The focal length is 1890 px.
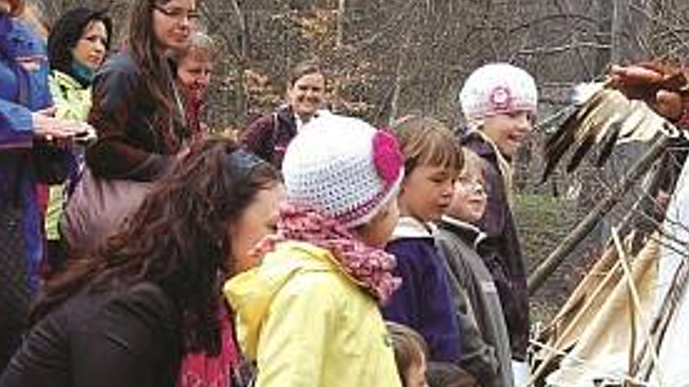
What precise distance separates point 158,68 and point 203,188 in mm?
1964

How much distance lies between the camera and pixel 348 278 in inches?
142

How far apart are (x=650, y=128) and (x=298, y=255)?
78.0 inches

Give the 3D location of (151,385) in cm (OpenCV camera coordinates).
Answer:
(-37, 37, 370)

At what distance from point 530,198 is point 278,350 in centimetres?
1736

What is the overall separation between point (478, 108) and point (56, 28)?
177 centimetres

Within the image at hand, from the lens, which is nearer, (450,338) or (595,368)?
(450,338)

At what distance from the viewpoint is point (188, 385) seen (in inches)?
152

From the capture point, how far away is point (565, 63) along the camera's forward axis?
2530 cm

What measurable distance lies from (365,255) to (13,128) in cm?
138

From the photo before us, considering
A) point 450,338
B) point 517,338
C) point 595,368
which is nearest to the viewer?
point 450,338

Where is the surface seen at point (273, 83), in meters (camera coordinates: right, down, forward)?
(-0.83, -1.30, 22.62)

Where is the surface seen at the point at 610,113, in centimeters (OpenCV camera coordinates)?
(76, -23, 540)

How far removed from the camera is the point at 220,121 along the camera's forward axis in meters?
22.5

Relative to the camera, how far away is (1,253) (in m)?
4.62

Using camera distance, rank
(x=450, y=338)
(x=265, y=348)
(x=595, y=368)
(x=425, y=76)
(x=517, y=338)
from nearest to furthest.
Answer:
1. (x=265, y=348)
2. (x=450, y=338)
3. (x=517, y=338)
4. (x=595, y=368)
5. (x=425, y=76)

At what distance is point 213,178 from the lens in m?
3.87

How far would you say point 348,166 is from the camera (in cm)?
370

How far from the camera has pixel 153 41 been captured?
5.76 m

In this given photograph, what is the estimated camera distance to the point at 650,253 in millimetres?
12604

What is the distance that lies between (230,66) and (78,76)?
51.9 feet

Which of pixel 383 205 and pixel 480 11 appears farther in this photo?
pixel 480 11

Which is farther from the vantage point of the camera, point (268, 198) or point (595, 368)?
point (595, 368)
